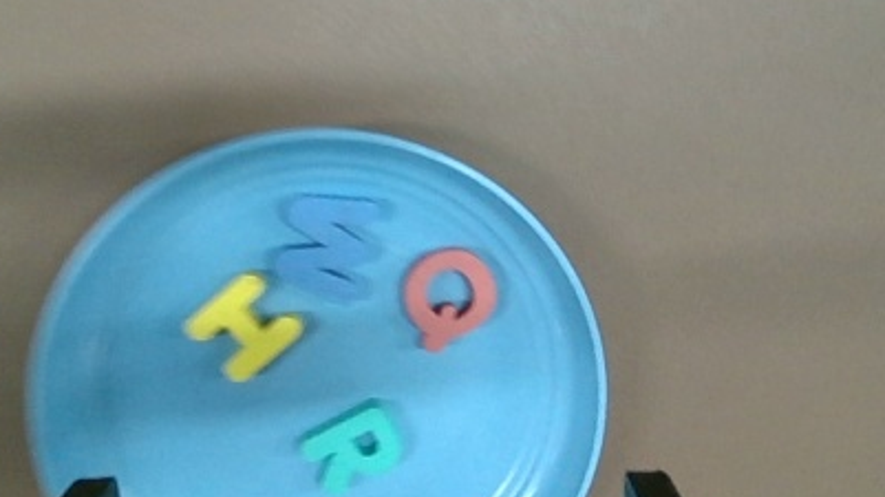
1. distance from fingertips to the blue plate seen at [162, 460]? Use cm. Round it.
18
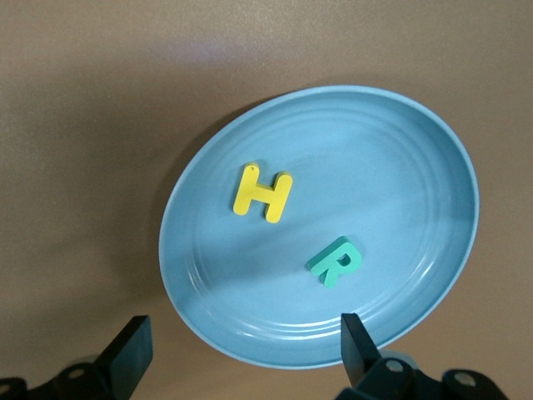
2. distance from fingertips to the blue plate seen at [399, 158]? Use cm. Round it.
13
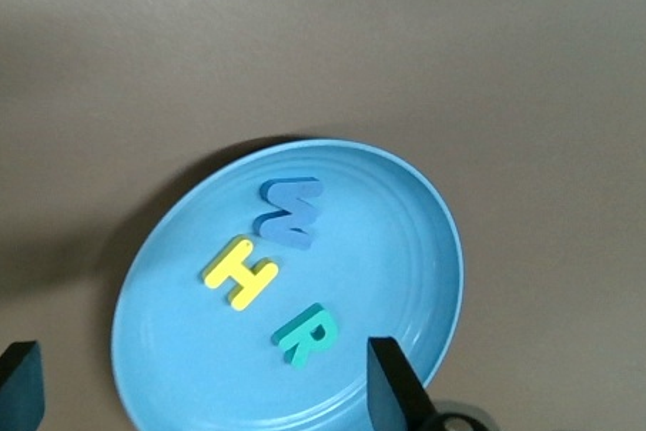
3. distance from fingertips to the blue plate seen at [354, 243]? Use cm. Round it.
17
